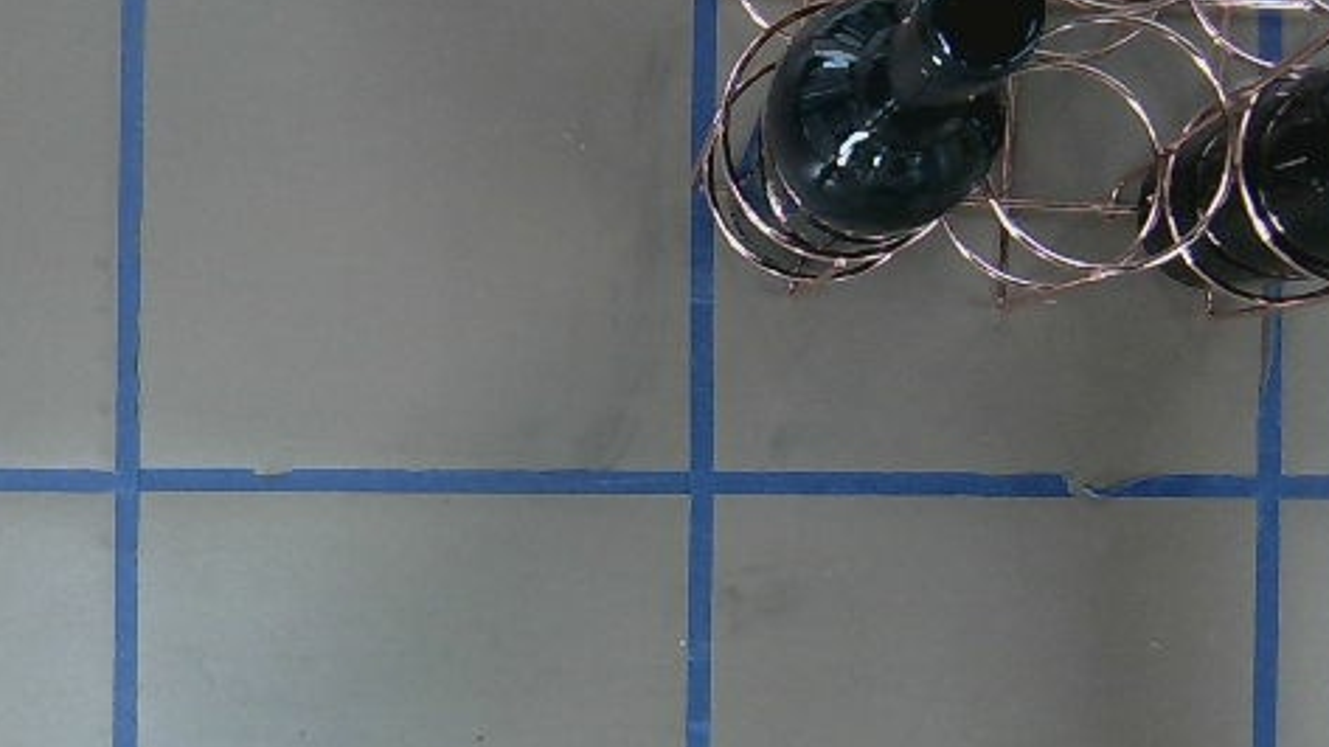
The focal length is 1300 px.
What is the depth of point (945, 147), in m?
0.364
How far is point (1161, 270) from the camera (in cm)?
54.3
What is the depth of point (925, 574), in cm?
54.8
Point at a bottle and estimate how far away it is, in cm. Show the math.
Location: (883, 113)
Opposite edges: (783, 56), (1002, 137)
Apparent size = √((1002 − 783)² + (137 − 56)²) = 233 px
Physical size ≈ 6.9 cm
Depth = focal length × physical size / apparent size = 1300 × 6.9 / 233 = 38.5 cm
